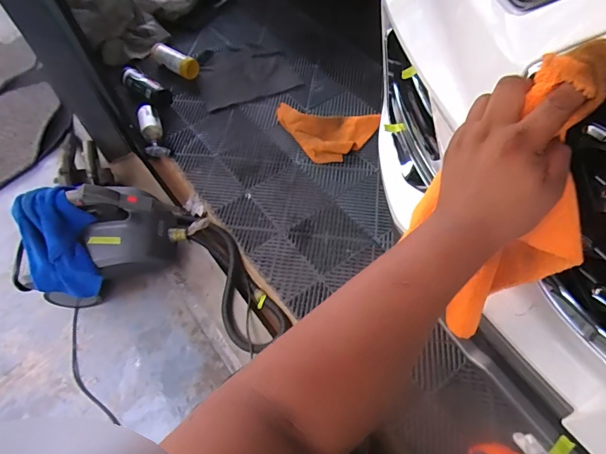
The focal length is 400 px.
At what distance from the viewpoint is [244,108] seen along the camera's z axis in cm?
155.1

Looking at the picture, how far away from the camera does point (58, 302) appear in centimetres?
115.0

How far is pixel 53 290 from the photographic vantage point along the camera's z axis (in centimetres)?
104.6

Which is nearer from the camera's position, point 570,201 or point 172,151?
point 570,201

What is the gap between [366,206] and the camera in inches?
50.15

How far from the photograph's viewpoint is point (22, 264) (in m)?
1.051

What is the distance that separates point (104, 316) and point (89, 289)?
143 mm

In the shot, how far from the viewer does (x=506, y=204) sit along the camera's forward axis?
0.320 metres

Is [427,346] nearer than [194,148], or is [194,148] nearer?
[427,346]

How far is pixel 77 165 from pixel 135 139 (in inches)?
9.03

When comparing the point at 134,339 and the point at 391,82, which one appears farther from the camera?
the point at 134,339

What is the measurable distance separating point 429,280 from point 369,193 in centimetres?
98.8

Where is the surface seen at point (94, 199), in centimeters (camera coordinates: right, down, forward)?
(-50.6, -6.6, 97.6)

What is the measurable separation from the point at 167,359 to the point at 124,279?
264mm

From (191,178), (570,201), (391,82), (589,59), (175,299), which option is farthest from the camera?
(191,178)

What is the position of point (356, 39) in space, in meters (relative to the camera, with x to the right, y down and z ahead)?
(0.243, -0.850, 1.828)

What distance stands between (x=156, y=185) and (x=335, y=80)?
0.826m

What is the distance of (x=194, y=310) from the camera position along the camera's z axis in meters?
1.142

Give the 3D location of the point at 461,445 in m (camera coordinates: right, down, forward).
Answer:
(0.353, 0.489, 0.899)

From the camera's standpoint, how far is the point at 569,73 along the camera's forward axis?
0.299 metres

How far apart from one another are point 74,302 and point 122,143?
1.961 ft

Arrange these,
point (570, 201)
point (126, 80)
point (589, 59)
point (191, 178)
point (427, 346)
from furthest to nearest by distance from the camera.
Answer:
point (126, 80) > point (191, 178) > point (427, 346) > point (570, 201) > point (589, 59)

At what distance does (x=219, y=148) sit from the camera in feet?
4.810
